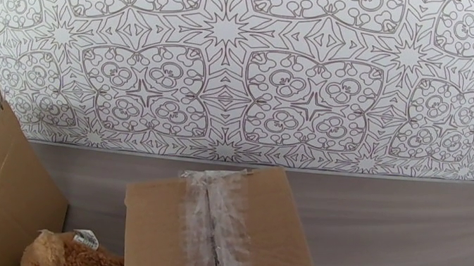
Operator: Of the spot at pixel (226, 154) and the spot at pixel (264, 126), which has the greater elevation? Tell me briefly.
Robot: The spot at pixel (264, 126) is higher.
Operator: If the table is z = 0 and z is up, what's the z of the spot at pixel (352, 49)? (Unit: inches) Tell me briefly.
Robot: It's 8.1 inches up.
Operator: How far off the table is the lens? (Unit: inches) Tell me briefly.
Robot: The camera is at 14.1 inches.
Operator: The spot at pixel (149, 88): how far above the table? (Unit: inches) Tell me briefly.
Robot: Its height is 4.6 inches.
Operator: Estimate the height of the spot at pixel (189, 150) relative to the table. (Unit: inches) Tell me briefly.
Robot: It's 0.0 inches up.
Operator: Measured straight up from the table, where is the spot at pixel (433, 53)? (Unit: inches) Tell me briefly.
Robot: It's 8.9 inches up.
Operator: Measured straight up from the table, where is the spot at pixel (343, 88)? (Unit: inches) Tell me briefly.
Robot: Its height is 5.7 inches.
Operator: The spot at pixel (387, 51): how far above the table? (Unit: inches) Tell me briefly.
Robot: Its height is 8.4 inches.
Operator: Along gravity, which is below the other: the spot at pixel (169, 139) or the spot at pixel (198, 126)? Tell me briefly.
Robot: The spot at pixel (169, 139) is lower.
